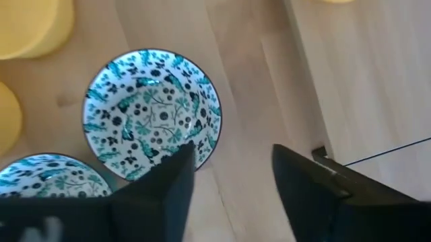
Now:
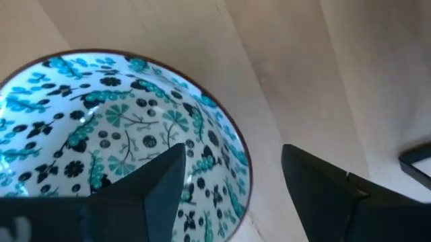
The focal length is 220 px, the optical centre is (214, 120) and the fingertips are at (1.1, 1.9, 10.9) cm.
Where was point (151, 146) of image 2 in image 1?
[163, 119]
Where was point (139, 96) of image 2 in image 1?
[166, 86]
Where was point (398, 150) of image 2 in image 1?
[311, 147]
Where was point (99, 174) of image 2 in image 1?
[128, 130]
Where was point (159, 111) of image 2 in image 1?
[174, 97]
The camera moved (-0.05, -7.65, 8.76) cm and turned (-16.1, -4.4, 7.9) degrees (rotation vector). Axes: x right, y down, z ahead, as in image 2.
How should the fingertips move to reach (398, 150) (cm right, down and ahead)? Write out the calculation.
Same point in image 1: (311, 147)
Lens distortion: small
Without the rotation = (311, 147) rotated by (16.1, 4.4, -7.9) degrees = (332, 69)
Disparity in y = 69 - 150 = -81 px
Pixels from centre = 69 - 120 = -51 px
Depth = (focal length × move down - pixels from centre × move ahead) / disparity = (220 × (-7.65) - (-51) × 8.76) / (-81) = (-1683 - (-446.76)) / (-81) = -1236.24 / (-81) = 15.3 cm
Right of the camera = (x - centre x) × depth / focal length = (398 - 214) × 15.3 / 220 = 12.8 cm
Down from the camera = (y - centre y) × depth / focal length = (150 - 120) × 15.3 / 220 = 2.1 cm
From the fingertips = (right, down, depth) - fingertips = (12.8, 2.1, 15.3) - (1.1, 1.9, 10.9) = (11.7, 0.2, 4.4) cm
Between the fingers? no
